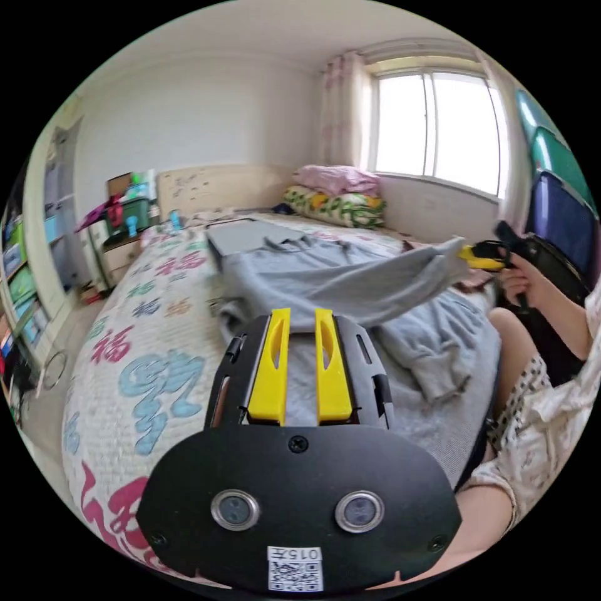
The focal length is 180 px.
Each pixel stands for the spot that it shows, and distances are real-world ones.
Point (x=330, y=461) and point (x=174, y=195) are 2.5 meters apart.
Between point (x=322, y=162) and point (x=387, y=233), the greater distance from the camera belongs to point (x=322, y=162).
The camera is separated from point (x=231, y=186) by 1.8 meters.
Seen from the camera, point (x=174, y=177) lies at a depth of 1.4 meters.
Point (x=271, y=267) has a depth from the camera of 0.6 meters.
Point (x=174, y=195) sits 1.5 meters from the camera.
